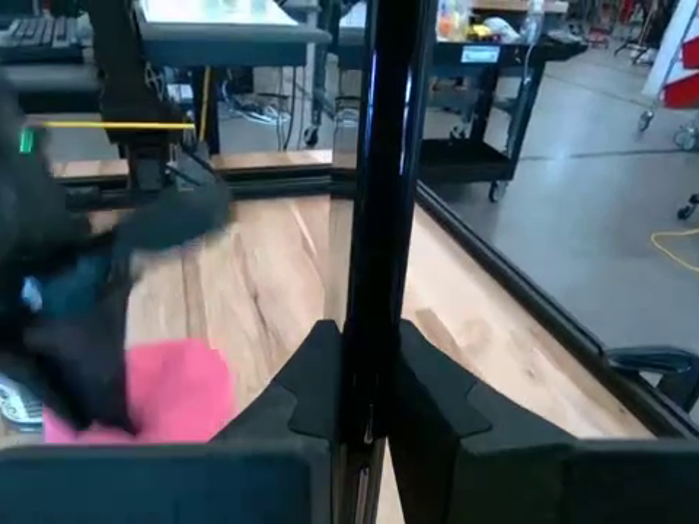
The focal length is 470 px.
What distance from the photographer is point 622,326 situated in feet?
5.975

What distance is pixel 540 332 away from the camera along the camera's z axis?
1.545 feet

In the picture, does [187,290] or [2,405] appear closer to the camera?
[2,405]

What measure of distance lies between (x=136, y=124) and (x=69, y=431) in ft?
1.372

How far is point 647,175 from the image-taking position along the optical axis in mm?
3233

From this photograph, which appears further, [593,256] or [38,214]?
[593,256]

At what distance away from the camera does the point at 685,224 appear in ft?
8.641

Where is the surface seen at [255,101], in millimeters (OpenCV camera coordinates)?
(-707, -1202, 3478)

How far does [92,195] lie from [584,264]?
212.5 centimetres

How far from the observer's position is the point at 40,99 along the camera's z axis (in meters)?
0.759

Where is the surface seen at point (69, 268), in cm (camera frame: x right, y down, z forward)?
(-11.3, 0.3, 18.2)

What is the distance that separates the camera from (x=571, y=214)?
2631 millimetres

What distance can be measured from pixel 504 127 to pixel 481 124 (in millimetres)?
393

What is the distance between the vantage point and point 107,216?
589 millimetres

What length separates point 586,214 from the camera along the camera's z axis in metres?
2.646

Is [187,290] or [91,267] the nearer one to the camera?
[91,267]

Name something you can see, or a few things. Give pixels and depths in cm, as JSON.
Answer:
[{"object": "thin black phone", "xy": [380, 160], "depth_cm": 8.1}]

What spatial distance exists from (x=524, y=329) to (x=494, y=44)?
2.152 m
